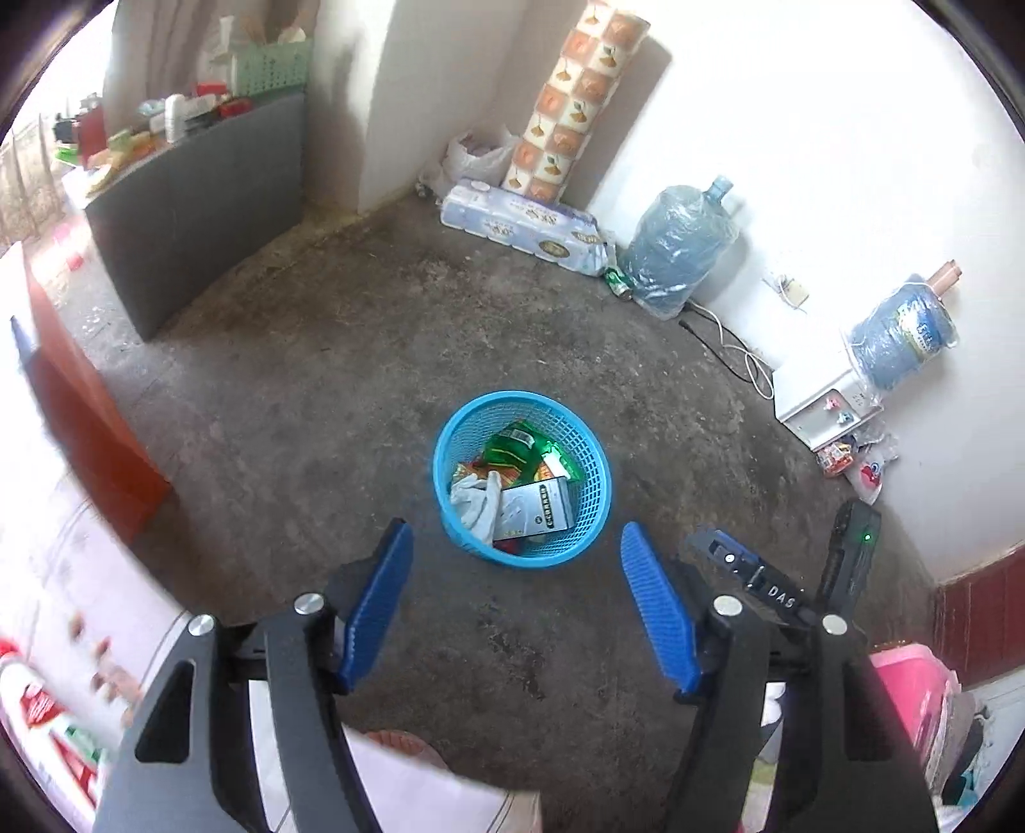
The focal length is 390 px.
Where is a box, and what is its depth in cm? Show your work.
Pixel: (539, 507)
Edge pixels: (526, 484), (534, 534)
Size in the image = √((534 − 526)² + (534 − 484)²) = 51 px
Actual size ≈ 7.6 cm
Depth = focal length × actual size / size in the image = 390 × 7.6 / 51 = 58.1 cm
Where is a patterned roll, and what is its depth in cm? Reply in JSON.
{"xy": [549, 166], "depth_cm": 94.9}
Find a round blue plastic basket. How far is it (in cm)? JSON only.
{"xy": [571, 437], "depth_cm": 59.2}
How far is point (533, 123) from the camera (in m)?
0.86
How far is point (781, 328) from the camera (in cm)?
114.5
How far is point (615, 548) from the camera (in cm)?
74.2
